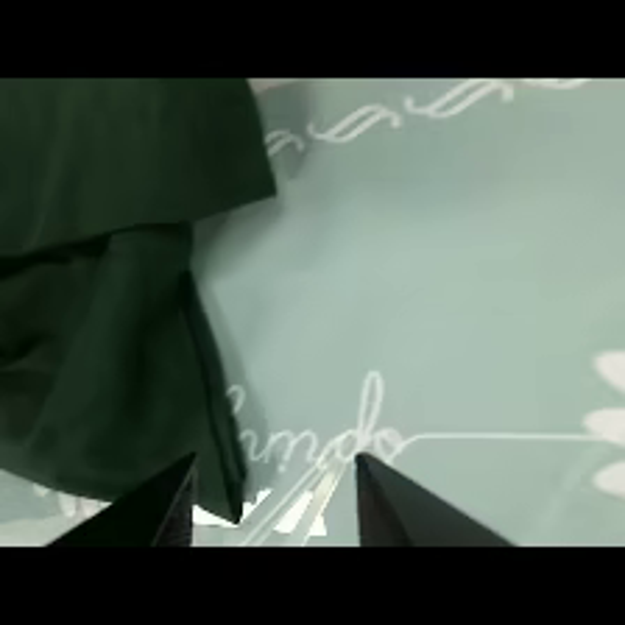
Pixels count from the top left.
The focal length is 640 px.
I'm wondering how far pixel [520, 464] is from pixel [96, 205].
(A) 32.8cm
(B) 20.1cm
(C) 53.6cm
(B)
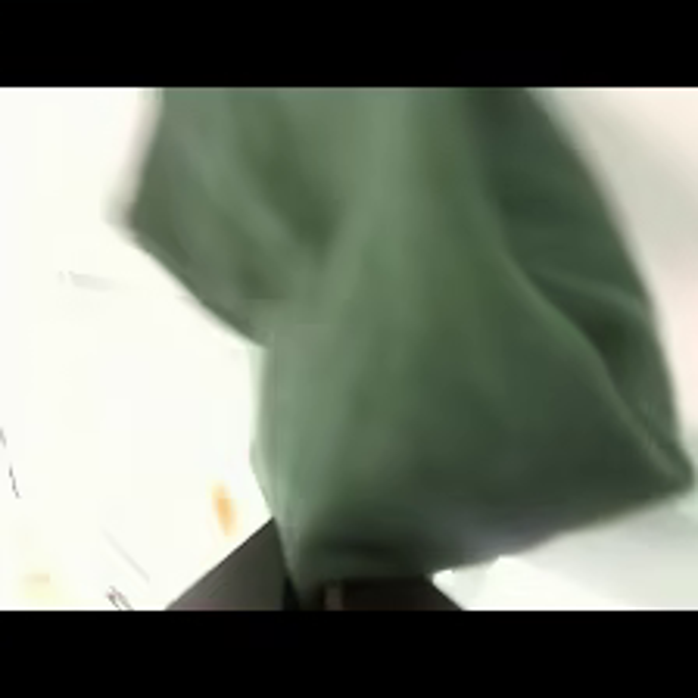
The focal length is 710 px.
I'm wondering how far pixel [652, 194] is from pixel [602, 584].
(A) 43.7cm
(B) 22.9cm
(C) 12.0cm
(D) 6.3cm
(C)
